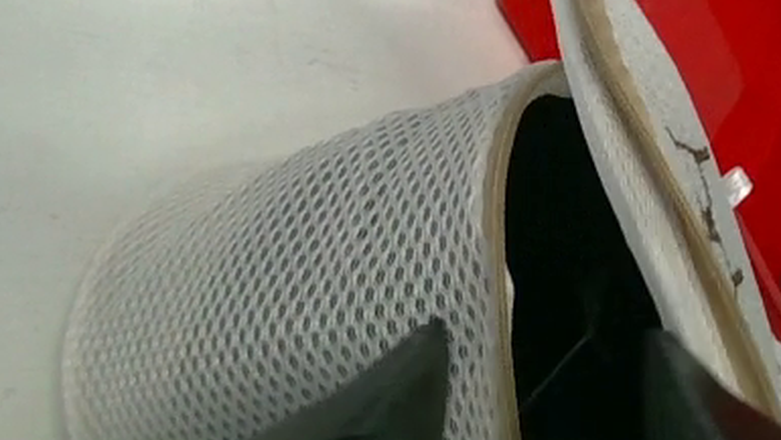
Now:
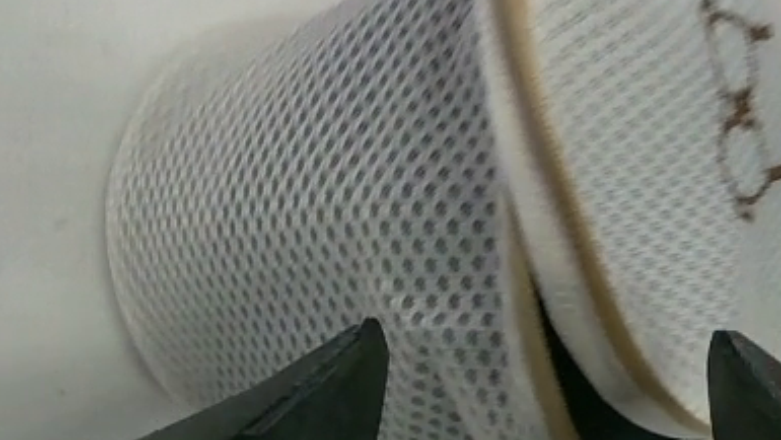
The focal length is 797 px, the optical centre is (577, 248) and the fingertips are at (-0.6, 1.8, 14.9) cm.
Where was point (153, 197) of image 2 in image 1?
[112, 356]
